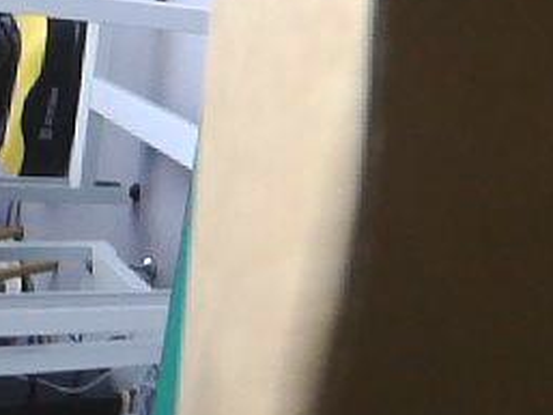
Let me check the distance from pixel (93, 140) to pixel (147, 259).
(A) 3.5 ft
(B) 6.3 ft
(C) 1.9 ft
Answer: (C)
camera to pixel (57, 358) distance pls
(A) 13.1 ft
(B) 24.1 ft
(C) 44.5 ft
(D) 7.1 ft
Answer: (D)
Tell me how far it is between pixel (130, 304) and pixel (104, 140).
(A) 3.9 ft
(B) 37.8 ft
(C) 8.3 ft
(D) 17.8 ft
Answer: (A)
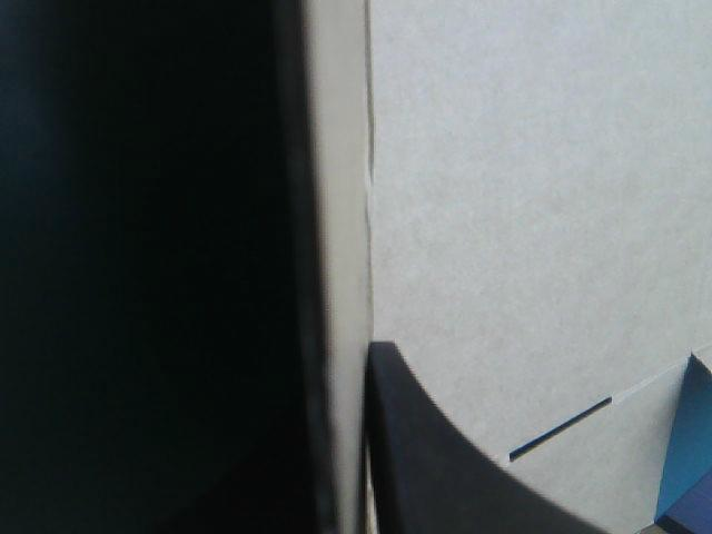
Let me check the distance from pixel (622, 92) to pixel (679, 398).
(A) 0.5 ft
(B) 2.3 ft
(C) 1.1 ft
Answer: (A)
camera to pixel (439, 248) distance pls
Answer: 0.5 ft
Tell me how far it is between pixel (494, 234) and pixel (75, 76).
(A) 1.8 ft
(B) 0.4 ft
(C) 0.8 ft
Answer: (B)
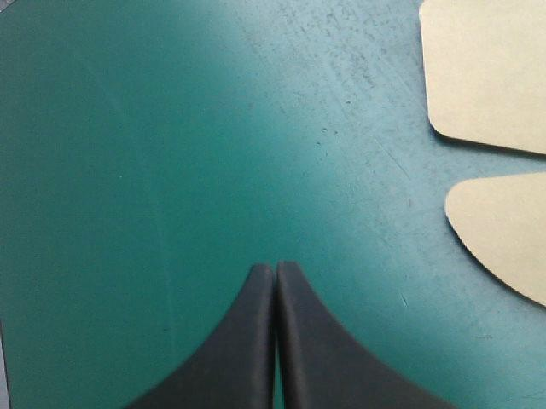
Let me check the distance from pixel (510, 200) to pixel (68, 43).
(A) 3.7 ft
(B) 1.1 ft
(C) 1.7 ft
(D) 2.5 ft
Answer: (C)
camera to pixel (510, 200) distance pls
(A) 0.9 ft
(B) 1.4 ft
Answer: (A)
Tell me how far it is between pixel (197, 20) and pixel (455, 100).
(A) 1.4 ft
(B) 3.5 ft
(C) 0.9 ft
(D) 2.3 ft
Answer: (C)
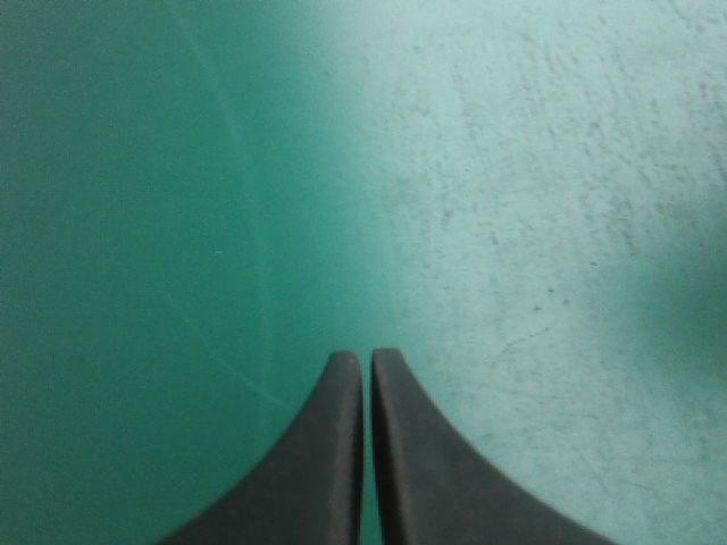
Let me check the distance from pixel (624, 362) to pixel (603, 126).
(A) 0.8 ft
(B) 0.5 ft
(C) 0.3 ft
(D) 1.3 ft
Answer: (B)
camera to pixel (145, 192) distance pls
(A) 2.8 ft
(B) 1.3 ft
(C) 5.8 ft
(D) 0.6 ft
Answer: (B)
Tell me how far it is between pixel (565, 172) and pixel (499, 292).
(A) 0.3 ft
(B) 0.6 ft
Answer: (A)
